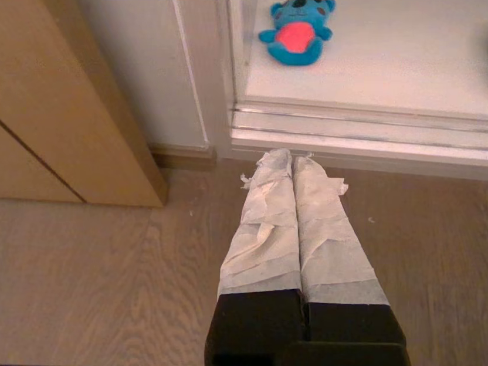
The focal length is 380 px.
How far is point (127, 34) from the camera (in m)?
0.484
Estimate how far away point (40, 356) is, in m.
0.630
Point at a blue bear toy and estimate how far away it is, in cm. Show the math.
Pixel: (300, 34)
Edges: (274, 25), (331, 35)
Size in pixels = sqrt((331 - 274)**2 + (35 - 25)**2) = 58 px
Actual size ~ 11.8 cm
Distance from the camera = focal length * actual size / size in pixels = 380 * 11.8 / 58 = 77.3 cm
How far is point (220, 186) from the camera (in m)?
0.767
